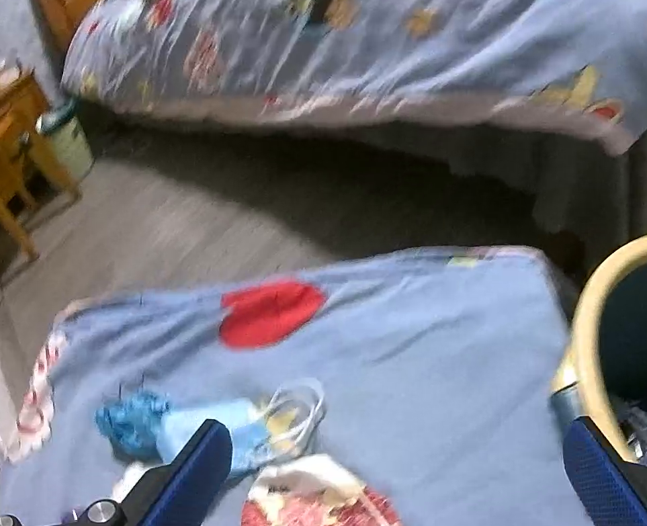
**Question:** What's the range from the camera to pixel (134, 102)?
**Answer:** Somewhere near 1.114 m.

**Question:** At what distance from the camera does pixel (431, 423) appear?
**Answer:** Somewhere near 0.241 m.

**Question:** Would you say pixel (584, 156) or pixel (555, 325) is farther from the camera?
**Answer:** Pixel (584, 156) is the more distant one.

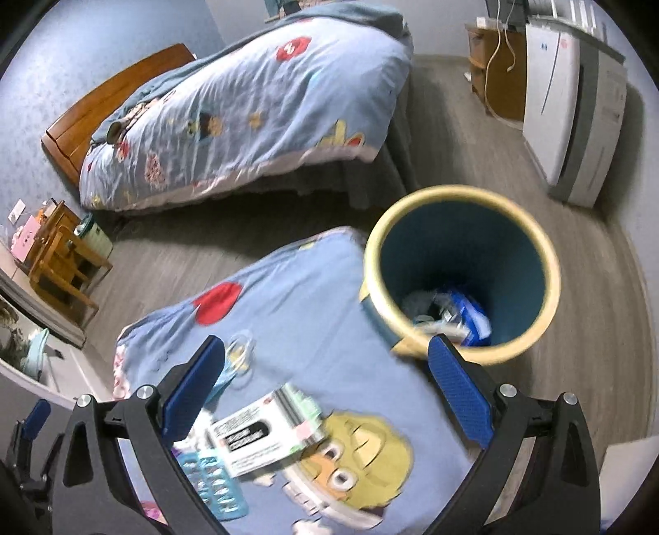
**Question:** What's the range from the camera to pixel (355, 283)?
**Answer:** Somewhere near 0.322 m.

**Question:** At what distance from the camera does pixel (243, 107) appear?
**Answer:** Somewhere near 0.451 m.

**Question:** Would you say pixel (279, 252) or pixel (400, 457) is farther from the camera?
**Answer:** Pixel (279, 252) is the more distant one.

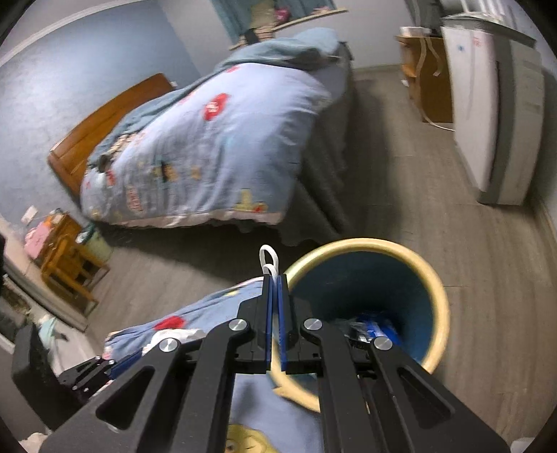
**Question:** What's the range from the camera to pixel (286, 344)?
**Answer:** Somewhere near 0.072 m.

**Question:** At what distance from the camera does pixel (379, 142) appear?
**Answer:** Somewhere near 0.956 m.

**Question:** Would you say pixel (403, 141) or pixel (398, 95) is farther from the camera?
**Answer:** Pixel (398, 95) is the more distant one.

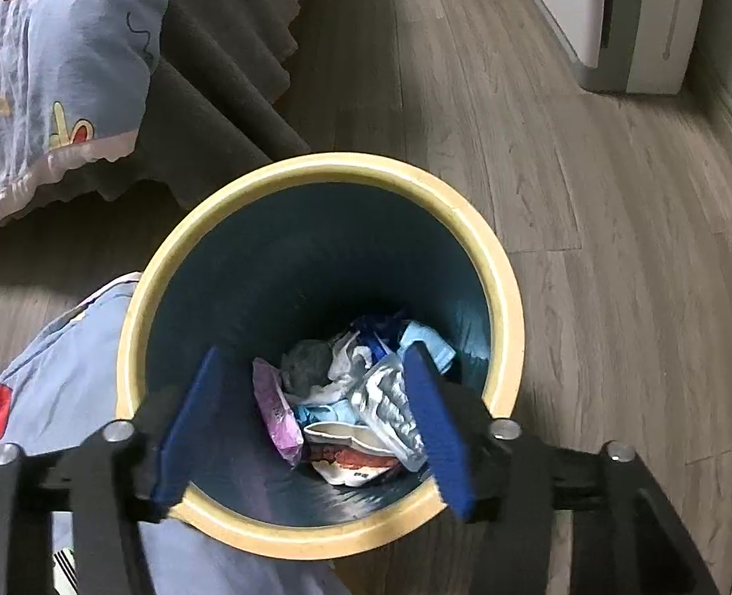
**Question:** What's the range from the camera to pixel (307, 588)?
**Answer:** Somewhere near 0.240 m.

**Question:** At what distance from the camera does pixel (276, 446) appear?
**Answer:** Somewhere near 0.379 m.

**Question:** Would you say pixel (313, 208) or pixel (275, 296) is farther from the camera?
**Answer:** Pixel (275, 296) is the more distant one.

